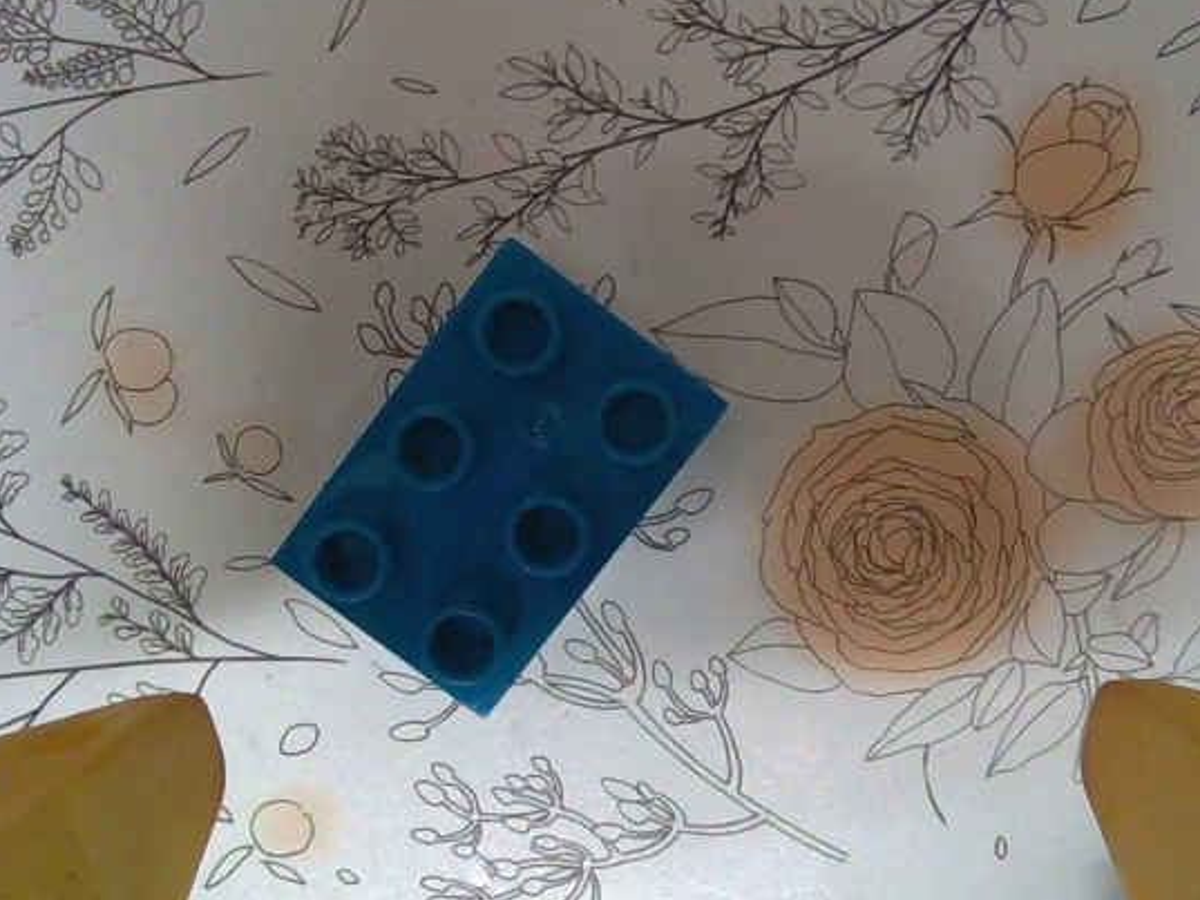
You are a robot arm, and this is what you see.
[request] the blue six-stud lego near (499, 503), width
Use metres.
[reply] 0.031 metres.
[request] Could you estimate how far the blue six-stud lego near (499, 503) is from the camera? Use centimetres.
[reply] 10.0 centimetres.
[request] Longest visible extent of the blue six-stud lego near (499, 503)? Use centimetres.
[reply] 4.7 centimetres.
